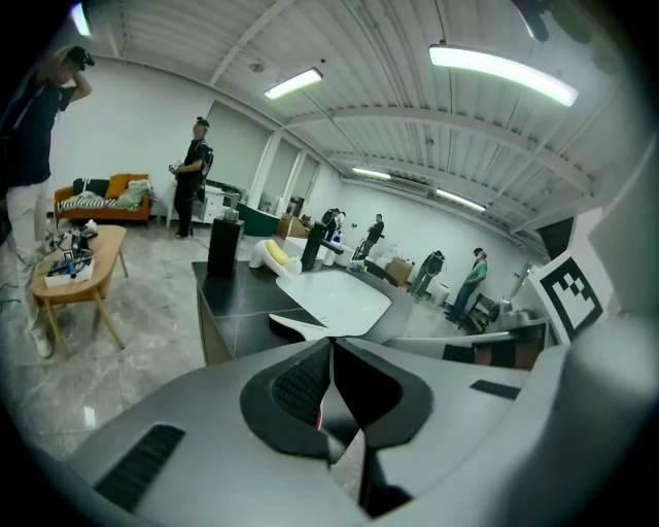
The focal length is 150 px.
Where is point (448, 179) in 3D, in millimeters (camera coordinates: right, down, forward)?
(2514, -1757, 2574)

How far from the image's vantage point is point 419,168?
2878mm

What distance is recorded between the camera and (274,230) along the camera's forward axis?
3.645 m

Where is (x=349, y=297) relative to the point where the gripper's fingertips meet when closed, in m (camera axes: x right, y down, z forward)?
(0.060, 0.063, 0.393)

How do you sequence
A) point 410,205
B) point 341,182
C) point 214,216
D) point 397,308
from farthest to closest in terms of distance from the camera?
1. point 341,182
2. point 410,205
3. point 214,216
4. point 397,308

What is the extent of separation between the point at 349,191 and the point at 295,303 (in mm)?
5412

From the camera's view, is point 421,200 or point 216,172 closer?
point 216,172

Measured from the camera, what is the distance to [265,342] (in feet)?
0.725

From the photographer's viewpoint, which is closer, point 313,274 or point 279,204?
point 313,274

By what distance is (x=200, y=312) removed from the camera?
347 mm

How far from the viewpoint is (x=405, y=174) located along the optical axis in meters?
3.581

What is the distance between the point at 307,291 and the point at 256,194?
13.033 ft

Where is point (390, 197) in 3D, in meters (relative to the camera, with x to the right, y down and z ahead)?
(1.858, -1.984, 4.310)

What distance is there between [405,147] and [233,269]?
11.928ft

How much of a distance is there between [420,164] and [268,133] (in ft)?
11.929

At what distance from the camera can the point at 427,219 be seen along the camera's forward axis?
149.98 inches

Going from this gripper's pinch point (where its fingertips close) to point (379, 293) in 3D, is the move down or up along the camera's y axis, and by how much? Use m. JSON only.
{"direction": "down", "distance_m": 0.079}

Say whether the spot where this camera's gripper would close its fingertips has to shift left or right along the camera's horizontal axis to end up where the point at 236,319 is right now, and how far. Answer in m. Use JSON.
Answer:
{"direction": "left", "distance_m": 0.168}

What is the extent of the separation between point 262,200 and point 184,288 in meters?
3.355

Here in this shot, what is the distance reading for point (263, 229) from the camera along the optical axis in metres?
3.358

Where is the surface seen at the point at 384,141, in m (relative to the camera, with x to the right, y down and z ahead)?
(1.135, -2.485, 2.610)

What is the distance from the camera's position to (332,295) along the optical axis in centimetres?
47.1

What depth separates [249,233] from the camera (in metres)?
3.133

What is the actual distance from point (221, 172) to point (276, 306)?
12.684ft

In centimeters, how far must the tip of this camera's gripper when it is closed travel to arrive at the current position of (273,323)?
19.7

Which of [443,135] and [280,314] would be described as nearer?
[280,314]

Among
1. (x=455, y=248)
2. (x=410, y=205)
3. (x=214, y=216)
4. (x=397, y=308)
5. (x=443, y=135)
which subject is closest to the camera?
(x=397, y=308)
